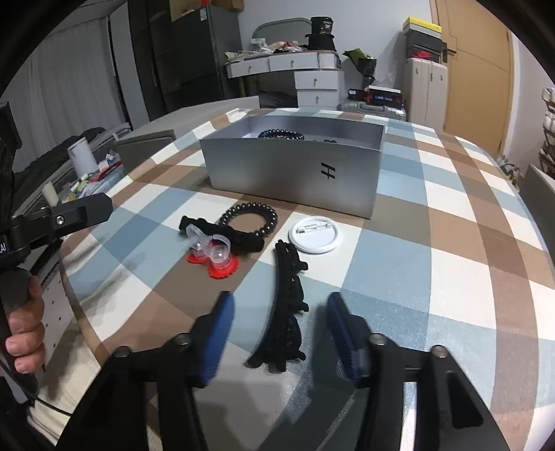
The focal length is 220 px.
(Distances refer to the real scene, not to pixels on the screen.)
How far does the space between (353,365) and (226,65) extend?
7.131ft

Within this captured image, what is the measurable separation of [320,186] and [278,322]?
0.395ft

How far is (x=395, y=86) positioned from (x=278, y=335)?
217.7cm

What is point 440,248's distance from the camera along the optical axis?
0.14 metres

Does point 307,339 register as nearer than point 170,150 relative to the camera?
Yes

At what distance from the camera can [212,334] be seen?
0.08 meters

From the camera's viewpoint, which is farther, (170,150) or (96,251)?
(170,150)

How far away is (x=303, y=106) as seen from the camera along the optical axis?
159.4 centimetres

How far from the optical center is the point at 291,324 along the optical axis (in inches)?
4.20

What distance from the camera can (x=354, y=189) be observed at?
0.560ft

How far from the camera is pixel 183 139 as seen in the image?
433 millimetres

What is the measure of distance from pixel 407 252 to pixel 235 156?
0.18 metres

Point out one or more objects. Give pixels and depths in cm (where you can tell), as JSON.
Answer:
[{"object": "white round badge", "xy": [319, 234], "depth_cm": 17.1}, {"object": "dark bead bracelet", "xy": [250, 218]}, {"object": "open grey box", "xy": [293, 173], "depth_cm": 19.1}, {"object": "black strap", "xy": [223, 231], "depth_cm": 16.1}, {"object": "long black lace band", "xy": [290, 277]}]

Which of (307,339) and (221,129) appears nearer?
(307,339)

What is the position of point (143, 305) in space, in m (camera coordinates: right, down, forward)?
(-0.103, 0.059, 0.137)

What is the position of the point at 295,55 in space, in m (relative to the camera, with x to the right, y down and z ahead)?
(0.128, -1.304, 1.290)

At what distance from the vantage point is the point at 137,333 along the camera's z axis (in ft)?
0.39

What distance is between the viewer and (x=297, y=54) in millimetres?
1282
